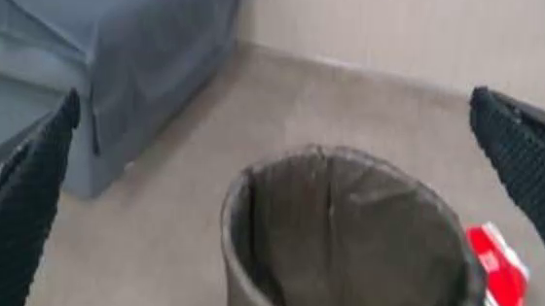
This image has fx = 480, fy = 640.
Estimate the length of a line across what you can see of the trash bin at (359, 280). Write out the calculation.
Real size ≈ 25.0 cm
Edges: (227, 280), (485, 280)
Apparent size = 485 - 227 = 258 px
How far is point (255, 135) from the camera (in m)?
1.204
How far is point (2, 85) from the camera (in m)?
0.954
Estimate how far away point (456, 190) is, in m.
1.060
